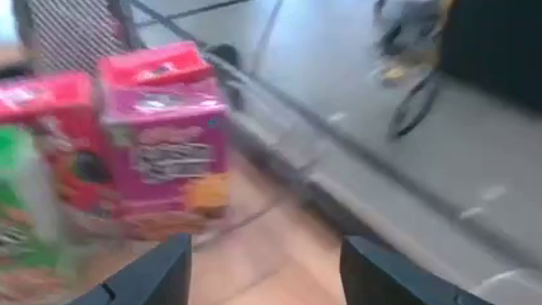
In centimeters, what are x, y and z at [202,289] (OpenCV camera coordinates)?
(-4.9, 9.6, 28.3)

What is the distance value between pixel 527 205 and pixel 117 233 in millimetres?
1706

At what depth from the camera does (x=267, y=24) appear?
2.750m

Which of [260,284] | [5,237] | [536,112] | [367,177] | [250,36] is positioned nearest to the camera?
[5,237]

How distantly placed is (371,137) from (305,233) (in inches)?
63.39

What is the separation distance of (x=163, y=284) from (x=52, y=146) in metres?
0.204

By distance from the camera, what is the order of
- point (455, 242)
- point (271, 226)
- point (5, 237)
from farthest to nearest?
point (455, 242) → point (271, 226) → point (5, 237)

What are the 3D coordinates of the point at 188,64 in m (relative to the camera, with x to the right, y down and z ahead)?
(-0.056, -0.059, 0.277)

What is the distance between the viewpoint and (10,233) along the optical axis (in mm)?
214

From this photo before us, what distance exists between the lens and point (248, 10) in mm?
2912

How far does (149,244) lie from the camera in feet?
0.957

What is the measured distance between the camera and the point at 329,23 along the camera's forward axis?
9.314ft

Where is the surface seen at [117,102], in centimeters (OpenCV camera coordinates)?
(-9.1, -3.0, 24.0)

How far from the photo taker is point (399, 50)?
2.524 meters

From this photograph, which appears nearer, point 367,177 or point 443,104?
point 367,177

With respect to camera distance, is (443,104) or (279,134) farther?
(443,104)

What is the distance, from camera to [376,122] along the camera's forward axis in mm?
1980

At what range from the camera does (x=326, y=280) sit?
29.7 cm

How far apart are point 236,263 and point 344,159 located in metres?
1.497

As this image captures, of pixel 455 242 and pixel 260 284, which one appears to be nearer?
pixel 260 284

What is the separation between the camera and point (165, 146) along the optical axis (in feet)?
0.801

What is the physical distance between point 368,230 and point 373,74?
6.998ft

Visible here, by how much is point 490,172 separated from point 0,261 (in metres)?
1.856
